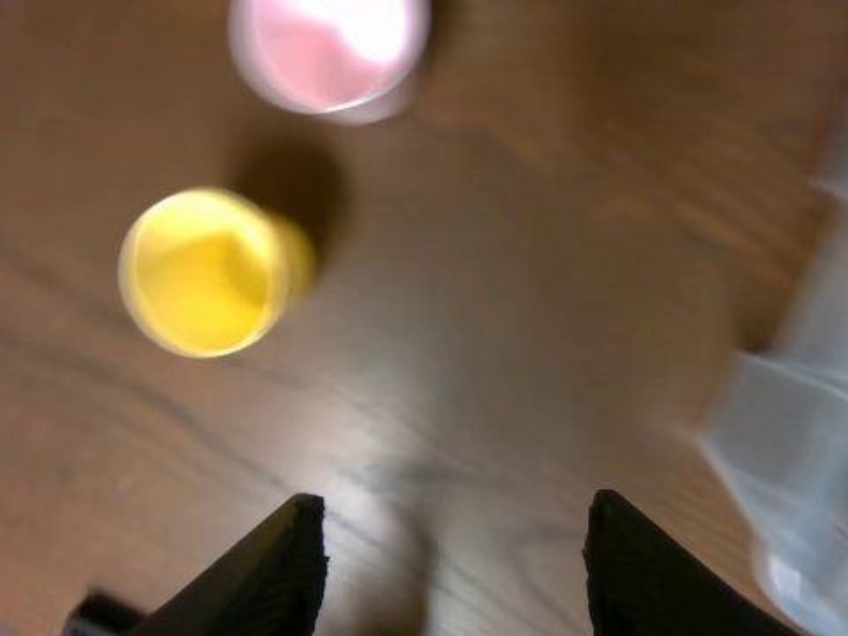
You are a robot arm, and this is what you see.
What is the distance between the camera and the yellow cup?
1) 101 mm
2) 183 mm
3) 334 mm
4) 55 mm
3) 334 mm
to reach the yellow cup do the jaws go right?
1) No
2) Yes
1) No
